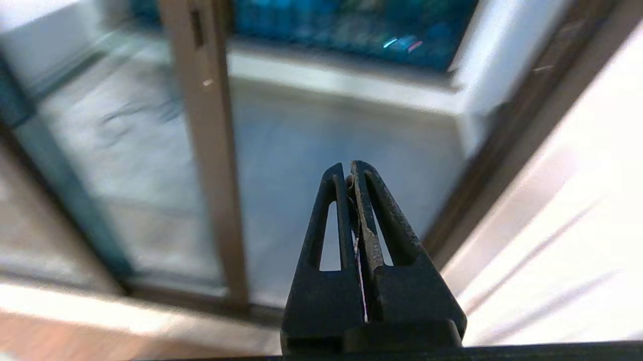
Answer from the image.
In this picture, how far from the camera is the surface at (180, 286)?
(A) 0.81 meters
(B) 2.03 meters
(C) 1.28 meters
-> (C)
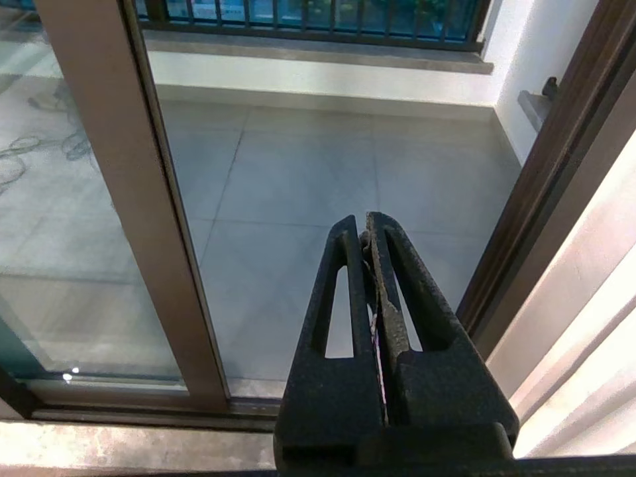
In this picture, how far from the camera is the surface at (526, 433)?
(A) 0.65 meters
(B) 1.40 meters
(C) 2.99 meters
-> (A)
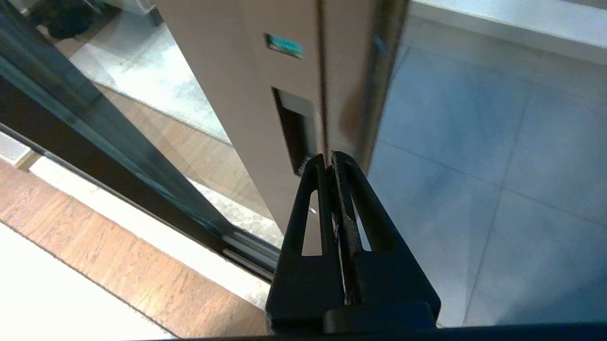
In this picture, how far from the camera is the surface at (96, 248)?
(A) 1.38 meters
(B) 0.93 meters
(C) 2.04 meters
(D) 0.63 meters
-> (A)
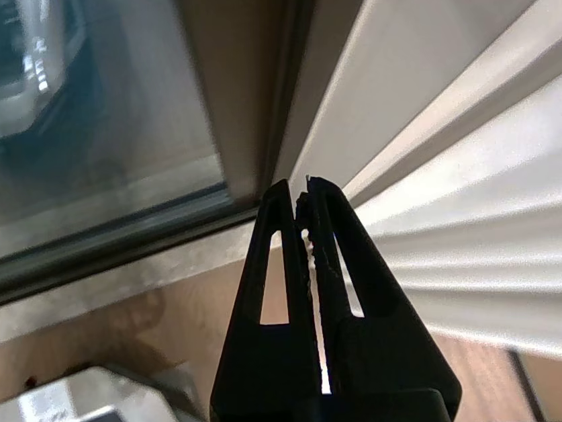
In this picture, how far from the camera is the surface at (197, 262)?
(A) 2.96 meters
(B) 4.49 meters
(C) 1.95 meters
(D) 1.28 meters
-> (D)
